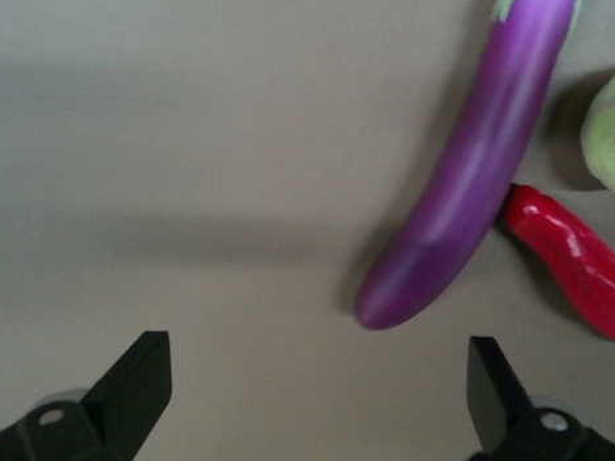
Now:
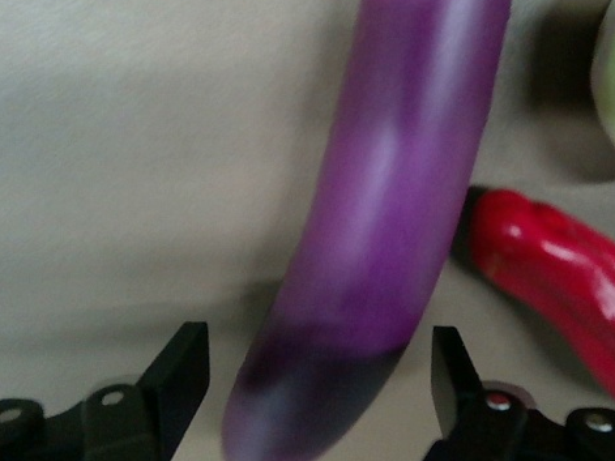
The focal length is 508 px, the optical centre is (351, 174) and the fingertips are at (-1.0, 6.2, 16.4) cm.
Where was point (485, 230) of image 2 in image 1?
[516, 207]
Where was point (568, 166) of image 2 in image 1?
[564, 179]
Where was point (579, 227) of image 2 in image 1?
[565, 211]
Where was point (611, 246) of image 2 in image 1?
[581, 224]
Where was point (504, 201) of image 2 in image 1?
[528, 192]
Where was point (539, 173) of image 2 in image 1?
[548, 181]
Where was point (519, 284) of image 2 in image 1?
[529, 237]
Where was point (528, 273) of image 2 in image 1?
[535, 231]
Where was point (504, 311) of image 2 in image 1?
[517, 257]
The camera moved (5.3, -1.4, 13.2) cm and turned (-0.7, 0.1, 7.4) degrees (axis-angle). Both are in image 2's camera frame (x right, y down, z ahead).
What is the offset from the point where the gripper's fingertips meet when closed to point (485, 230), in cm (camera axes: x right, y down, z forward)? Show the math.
In image 1: (516, 207)
Lens distortion: small
With the camera's turn undone = (516, 207) rotated by (0.7, -0.1, -7.4) degrees = (517, 179)
Shift in y = 179 - 230 = -51 px
Pixels from centre = 179 - 174 = 5 px
Depth = (focal length * move down - pixels from centre * move ahead) / shift = (508 * (-1.4) - 5 * 13.2) / (-51) = (-711.2 - 66) / (-51) = -777.2 / (-51) = 15.2 cm
Right of the camera = (x - centre x) * depth / focal length = (485 - 351) * 15.2 / 508 = 4.0 cm
Down from the camera = (y - centre y) * depth / focal length = (230 - 174) * 15.2 / 508 = 1.7 cm
Offset = (right, down, depth) - fingertips = (4.0, 1.7, 15.2) - (-1.0, 6.2, 16.4) = (5.0, -4.5, -1.2) cm
Between the fingers? no
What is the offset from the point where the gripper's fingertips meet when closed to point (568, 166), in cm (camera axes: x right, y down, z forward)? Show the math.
In image 1: (564, 179)
Lens distortion: small
With the camera's turn undone = (564, 179) rotated by (0.7, -0.1, -7.4) degrees = (561, 145)
Shift in y = 145 - 166 = -21 px
Pixels from centre = 145 - 174 = -29 px
Depth = (focal length * move down - pixels from centre * move ahead) / shift = (508 * (-1.4) - (-29) * 13.2) / (-21) = (-711.2 - (-382.8)) / (-21) = -328.4 / (-21) = 15.6 cm
Right of the camera = (x - centre x) * depth / focal length = (568 - 351) * 15.6 / 508 = 6.7 cm
Down from the camera = (y - centre y) * depth / focal length = (166 - 174) * 15.6 / 508 = -0.2 cm
Offset = (right, down, depth) - fingertips = (6.7, -0.2, 15.6) - (-1.0, 6.2, 16.4) = (7.7, -6.4, -0.8) cm
Between the fingers? no
